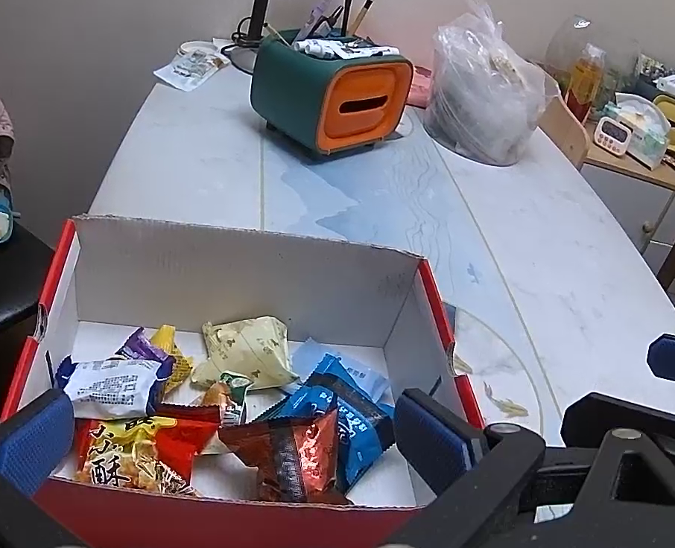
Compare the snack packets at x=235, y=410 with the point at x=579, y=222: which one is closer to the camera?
snack packets at x=235, y=410
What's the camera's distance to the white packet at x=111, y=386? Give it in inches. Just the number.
12.9
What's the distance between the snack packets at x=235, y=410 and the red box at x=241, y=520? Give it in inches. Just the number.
4.5
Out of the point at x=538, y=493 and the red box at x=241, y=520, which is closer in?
point at x=538, y=493
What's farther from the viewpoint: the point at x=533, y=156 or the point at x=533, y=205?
point at x=533, y=156
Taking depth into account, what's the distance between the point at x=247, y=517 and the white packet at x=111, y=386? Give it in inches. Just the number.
5.2
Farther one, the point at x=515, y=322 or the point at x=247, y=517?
point at x=515, y=322
